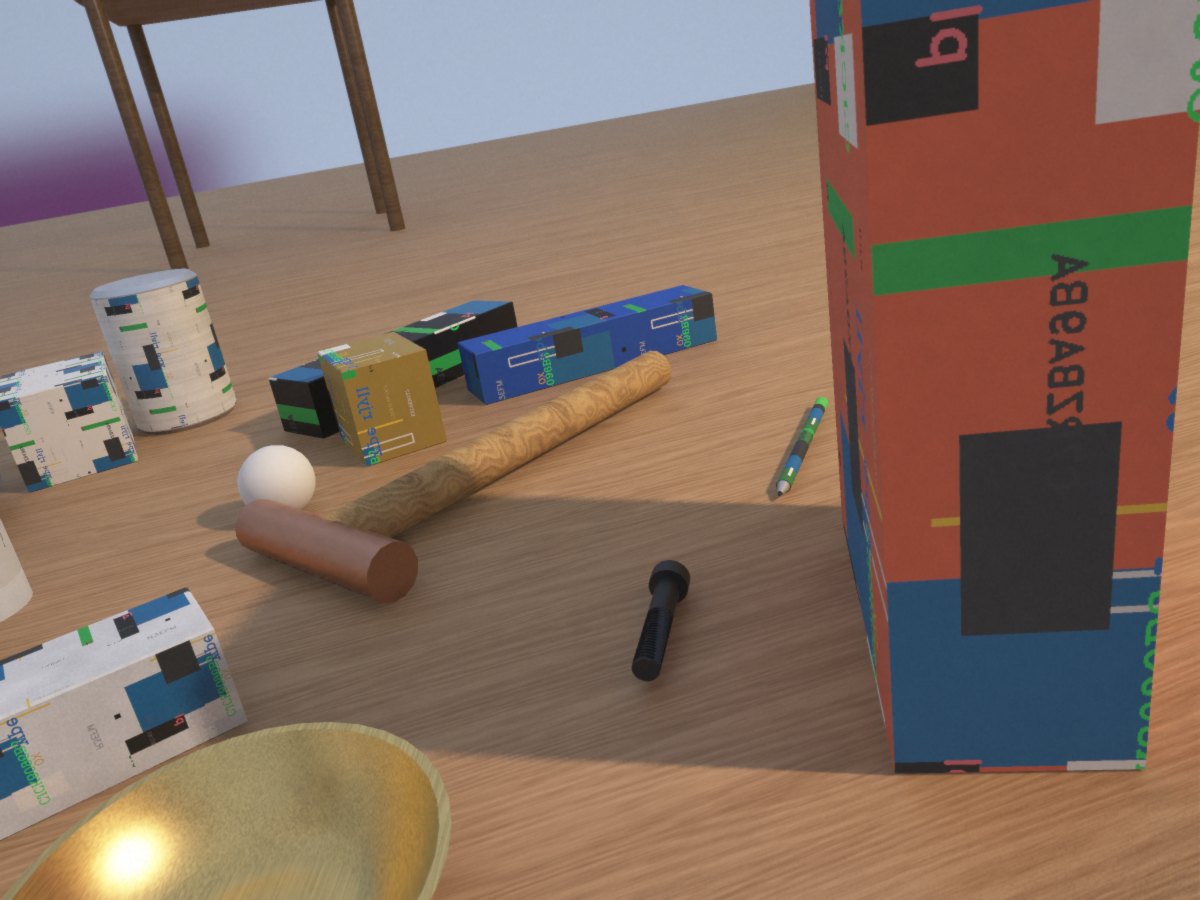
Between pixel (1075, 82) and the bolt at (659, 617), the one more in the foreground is pixel (1075, 82).
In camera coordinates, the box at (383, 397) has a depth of 54.6 cm.
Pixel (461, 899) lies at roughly 24.2 cm from the camera.
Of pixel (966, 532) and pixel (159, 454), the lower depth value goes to pixel (966, 532).
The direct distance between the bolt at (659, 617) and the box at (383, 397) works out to 27.9 cm.
